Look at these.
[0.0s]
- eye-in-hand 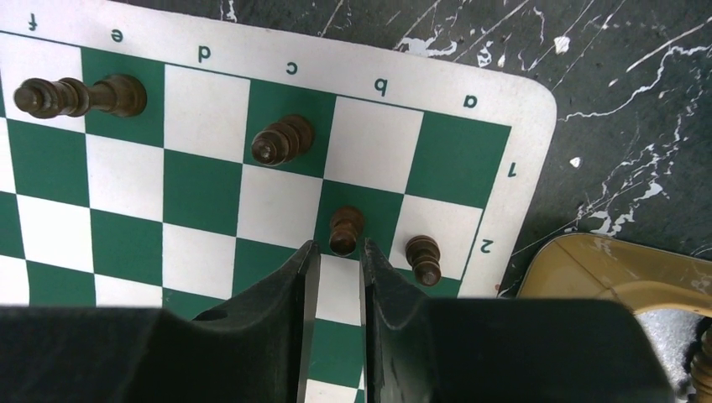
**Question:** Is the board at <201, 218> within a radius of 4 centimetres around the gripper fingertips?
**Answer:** No

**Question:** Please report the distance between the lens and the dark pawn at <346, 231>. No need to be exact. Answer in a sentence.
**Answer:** The dark pawn at <346, 231> sits about 15 centimetres away.

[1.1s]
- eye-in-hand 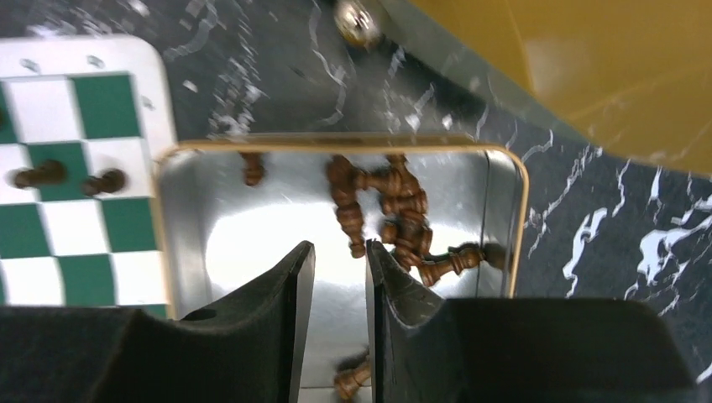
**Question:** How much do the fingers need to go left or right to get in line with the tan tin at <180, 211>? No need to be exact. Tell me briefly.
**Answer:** Looks like 10 centimetres to the left.

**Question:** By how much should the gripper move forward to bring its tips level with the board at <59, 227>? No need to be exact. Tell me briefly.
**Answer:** 6 centimetres or so.

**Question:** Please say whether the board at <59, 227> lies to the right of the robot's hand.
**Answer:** No

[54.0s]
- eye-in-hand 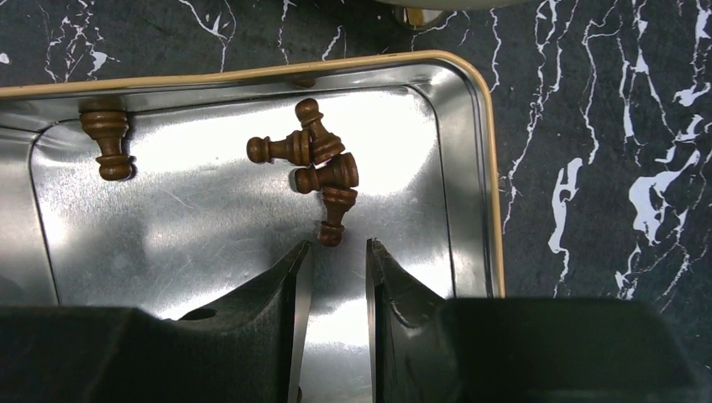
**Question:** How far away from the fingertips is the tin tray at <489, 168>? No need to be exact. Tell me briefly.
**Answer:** 7 centimetres from the fingertips.

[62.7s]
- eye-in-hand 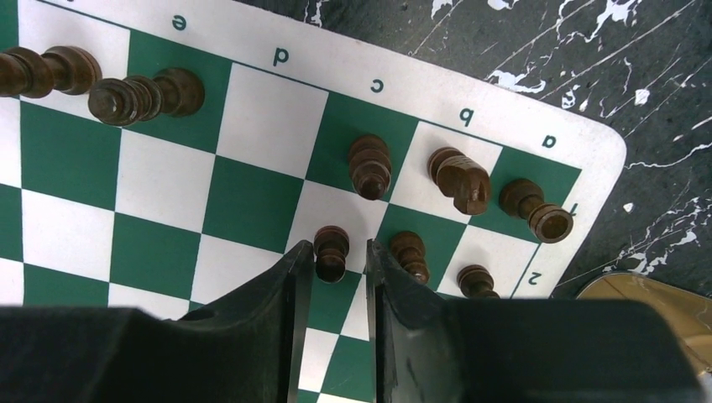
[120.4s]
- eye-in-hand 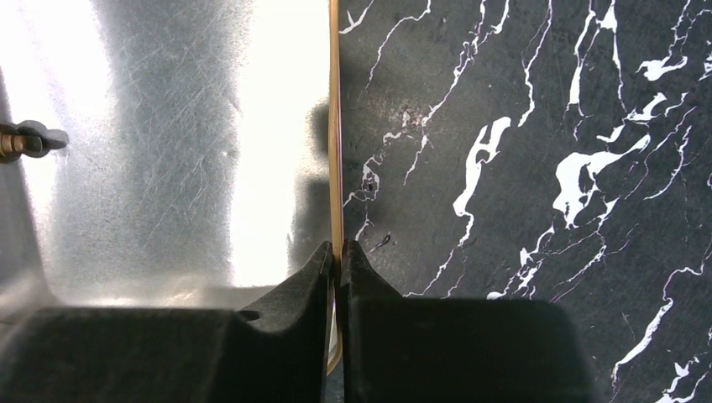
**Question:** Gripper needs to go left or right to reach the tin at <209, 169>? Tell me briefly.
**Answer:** Left.

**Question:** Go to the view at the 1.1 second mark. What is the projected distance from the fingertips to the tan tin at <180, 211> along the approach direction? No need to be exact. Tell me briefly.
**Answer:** Close to 6 centimetres.

